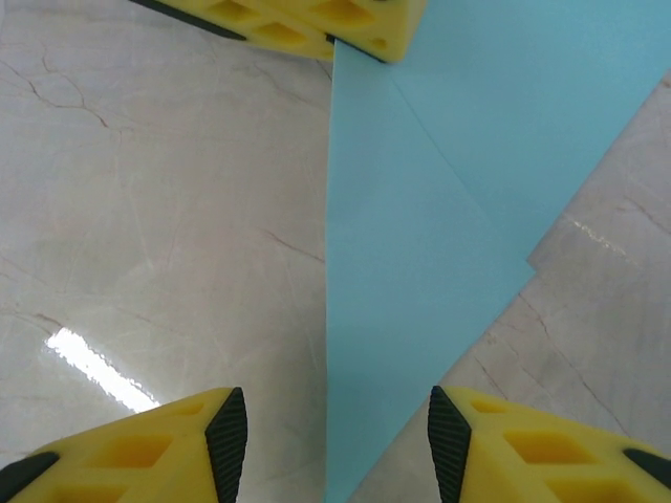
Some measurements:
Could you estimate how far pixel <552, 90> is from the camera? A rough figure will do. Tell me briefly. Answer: Around 141 millimeters.
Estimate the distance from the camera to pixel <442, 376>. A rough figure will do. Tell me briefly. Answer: 126 millimeters or so.
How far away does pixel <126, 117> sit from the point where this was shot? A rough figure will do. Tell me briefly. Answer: 141 millimeters.
